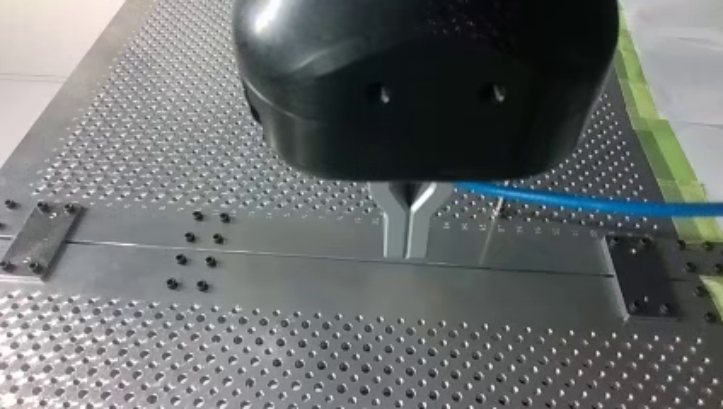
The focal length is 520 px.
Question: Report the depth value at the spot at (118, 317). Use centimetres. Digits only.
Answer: 49.3

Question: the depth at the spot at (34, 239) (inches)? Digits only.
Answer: 21.5

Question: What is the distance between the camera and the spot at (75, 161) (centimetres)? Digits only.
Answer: 63.2

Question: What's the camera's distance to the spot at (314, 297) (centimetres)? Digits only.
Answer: 51.2

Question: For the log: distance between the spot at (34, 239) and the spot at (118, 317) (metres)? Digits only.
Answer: 0.145

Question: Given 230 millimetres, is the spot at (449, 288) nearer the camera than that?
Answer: No

